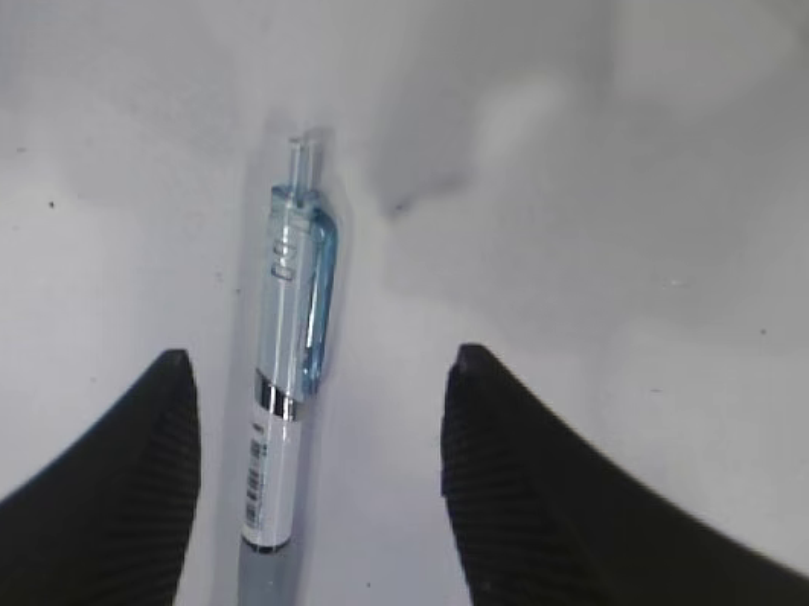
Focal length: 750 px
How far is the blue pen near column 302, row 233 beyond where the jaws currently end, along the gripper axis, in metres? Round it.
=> Something like 0.04 metres.
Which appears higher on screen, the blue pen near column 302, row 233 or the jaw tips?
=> The blue pen near column 302, row 233 is higher in the picture.
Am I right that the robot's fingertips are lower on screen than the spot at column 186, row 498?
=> No.
